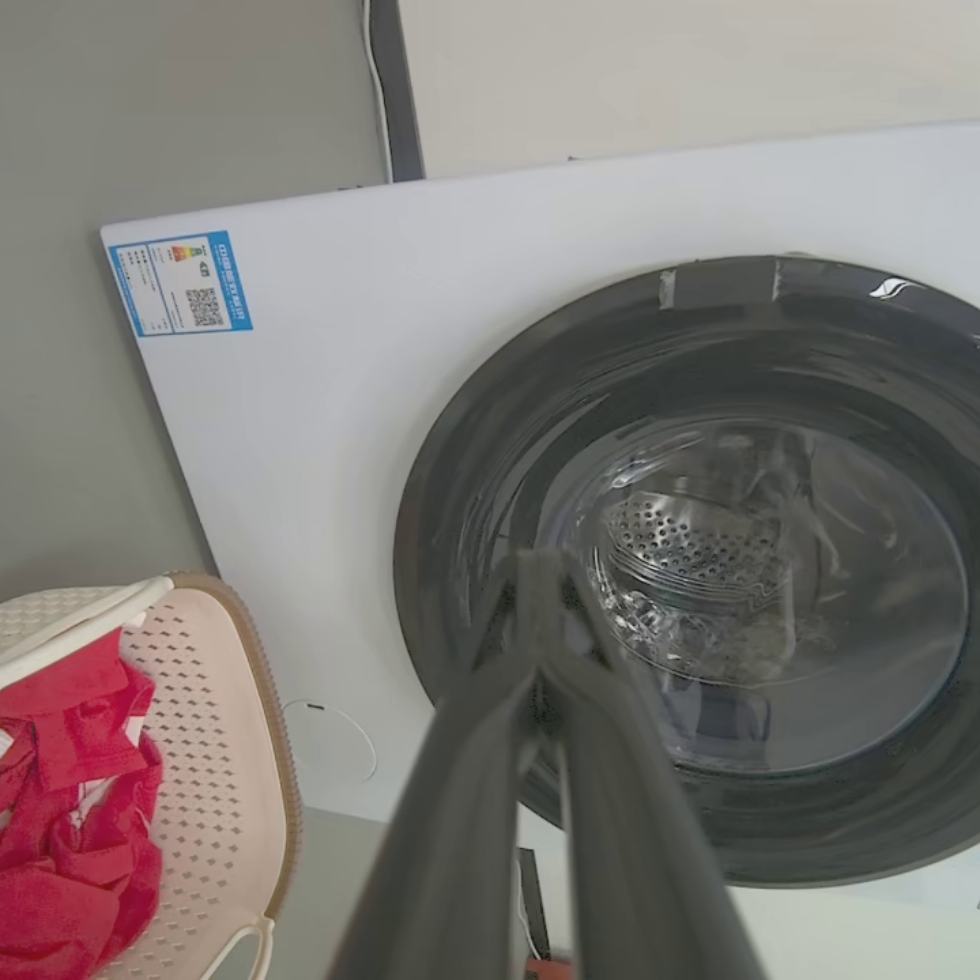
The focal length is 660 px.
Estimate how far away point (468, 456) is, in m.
0.463
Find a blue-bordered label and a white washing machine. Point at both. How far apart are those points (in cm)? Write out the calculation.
Blue-bordered label: at (176, 274), depth ≈ 46.8 cm
White washing machine: at (933, 396), depth ≈ 38.7 cm
Offset across the image ≈ 50.5 cm
Depth offset = 46.8 − 38.7 = 8.1 cm
Distance = √(offset across the image² + depth offset²) = √(50.5² + 8.1²) = 51.1 cm
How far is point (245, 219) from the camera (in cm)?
44.2
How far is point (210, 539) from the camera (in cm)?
56.7
